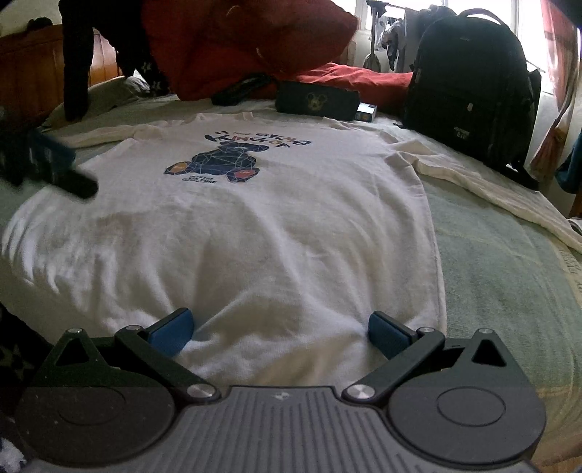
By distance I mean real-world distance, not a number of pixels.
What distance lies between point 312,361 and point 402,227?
0.13 m

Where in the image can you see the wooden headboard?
(22,80)

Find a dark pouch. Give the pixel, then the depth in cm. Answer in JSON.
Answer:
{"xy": [316, 103], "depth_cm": 57.0}

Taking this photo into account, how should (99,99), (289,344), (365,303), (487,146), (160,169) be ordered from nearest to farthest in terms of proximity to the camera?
(289,344)
(365,303)
(160,169)
(487,146)
(99,99)

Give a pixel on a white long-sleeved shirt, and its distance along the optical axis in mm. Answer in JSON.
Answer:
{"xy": [254, 236], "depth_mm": 180}

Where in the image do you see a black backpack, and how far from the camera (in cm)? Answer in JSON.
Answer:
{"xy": [469, 91], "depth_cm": 45.2}

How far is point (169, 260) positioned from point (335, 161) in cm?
21.0

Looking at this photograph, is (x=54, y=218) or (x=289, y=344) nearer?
(x=289, y=344)

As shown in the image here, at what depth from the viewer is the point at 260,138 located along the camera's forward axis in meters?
0.35

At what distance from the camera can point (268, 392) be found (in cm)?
5.8

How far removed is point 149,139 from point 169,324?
1.167 ft

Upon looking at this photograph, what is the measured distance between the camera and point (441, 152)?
450mm

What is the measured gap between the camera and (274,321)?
13.7cm

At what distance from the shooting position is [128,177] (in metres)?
0.25

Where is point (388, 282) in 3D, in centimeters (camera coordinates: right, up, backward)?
(6.7, -2.0, -16.1)

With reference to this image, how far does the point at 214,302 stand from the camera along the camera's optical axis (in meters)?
0.14

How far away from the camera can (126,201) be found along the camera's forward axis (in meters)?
0.21

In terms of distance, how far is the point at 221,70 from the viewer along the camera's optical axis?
735mm

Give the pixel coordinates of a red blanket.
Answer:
(236, 36)

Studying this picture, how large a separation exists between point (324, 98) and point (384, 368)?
63.3 cm

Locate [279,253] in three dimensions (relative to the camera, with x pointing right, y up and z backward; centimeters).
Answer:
(-0.1, -0.2, -16.9)

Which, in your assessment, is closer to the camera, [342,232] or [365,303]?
[365,303]
